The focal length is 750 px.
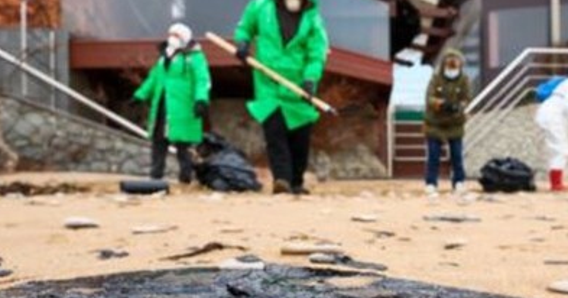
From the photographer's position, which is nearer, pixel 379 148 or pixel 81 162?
pixel 81 162

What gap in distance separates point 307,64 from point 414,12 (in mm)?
13431

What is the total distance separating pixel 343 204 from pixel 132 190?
1.90 metres

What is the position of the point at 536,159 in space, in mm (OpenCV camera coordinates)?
(4428, 193, 13111)

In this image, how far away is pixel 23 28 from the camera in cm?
1195

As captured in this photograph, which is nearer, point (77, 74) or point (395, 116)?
point (77, 74)

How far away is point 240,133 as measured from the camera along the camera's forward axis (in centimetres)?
1410

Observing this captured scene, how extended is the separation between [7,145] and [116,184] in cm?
388

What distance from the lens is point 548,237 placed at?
310 centimetres

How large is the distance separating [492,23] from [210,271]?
18523 millimetres

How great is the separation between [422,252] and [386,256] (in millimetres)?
180

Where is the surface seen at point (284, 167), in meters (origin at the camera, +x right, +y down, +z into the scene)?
(0.00, 0.16, 6.33)

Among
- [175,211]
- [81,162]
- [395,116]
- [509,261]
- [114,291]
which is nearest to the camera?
[114,291]

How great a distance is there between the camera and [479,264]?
2.40 m

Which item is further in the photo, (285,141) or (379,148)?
(379,148)

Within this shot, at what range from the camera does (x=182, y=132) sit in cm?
757

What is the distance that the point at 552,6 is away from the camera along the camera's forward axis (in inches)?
693

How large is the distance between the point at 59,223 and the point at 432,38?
18825 mm

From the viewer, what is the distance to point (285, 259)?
2.45m

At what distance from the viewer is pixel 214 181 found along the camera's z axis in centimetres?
668

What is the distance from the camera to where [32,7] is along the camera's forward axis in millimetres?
12168

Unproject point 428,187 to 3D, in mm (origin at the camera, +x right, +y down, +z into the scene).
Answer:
(1472, 392, 7631)

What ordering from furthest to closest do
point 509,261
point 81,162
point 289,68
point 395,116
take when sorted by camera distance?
point 395,116 → point 81,162 → point 289,68 → point 509,261
